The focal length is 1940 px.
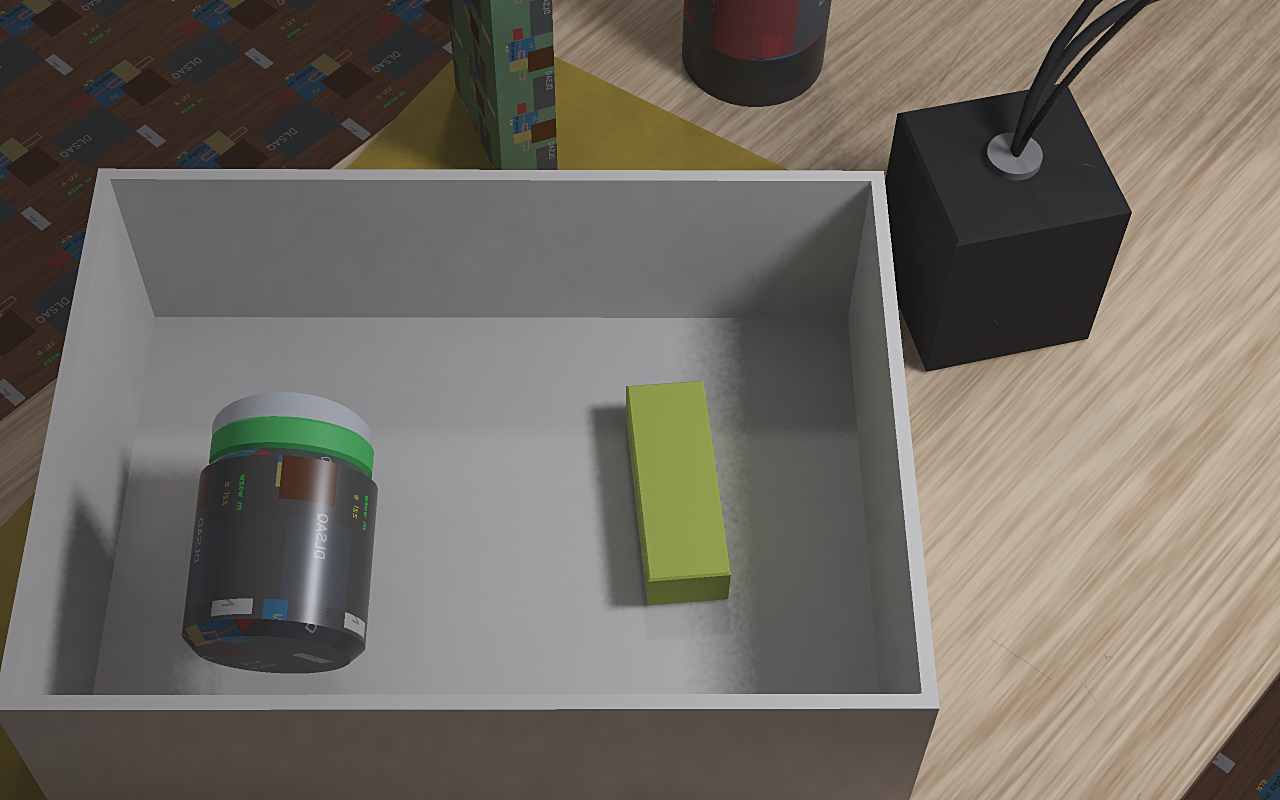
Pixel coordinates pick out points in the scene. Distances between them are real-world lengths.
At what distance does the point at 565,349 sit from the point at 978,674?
0.286m

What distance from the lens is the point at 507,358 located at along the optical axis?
106.6 centimetres

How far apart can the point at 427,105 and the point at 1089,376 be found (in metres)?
0.424

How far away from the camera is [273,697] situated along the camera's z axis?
0.823m

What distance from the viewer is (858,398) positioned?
1038mm

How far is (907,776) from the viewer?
88.3 centimetres

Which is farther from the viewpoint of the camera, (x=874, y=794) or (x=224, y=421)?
(x=224, y=421)

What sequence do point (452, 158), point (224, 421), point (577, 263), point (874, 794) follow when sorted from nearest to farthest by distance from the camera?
point (874, 794) < point (224, 421) < point (577, 263) < point (452, 158)

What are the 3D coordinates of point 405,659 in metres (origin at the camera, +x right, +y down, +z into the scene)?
(-0.116, 0.129, 0.963)

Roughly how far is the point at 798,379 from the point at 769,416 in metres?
0.030

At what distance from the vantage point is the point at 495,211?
3.300ft

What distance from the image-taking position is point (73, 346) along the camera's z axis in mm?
924

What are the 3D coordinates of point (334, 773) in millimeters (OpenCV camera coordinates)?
(-138, 168, 875)

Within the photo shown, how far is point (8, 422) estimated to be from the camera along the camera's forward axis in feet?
3.423

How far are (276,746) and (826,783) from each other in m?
0.249

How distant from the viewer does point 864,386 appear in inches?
39.92

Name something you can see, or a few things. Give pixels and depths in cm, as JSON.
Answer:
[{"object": "block", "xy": [676, 494], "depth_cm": 98.7}]

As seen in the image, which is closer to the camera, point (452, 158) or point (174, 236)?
point (174, 236)
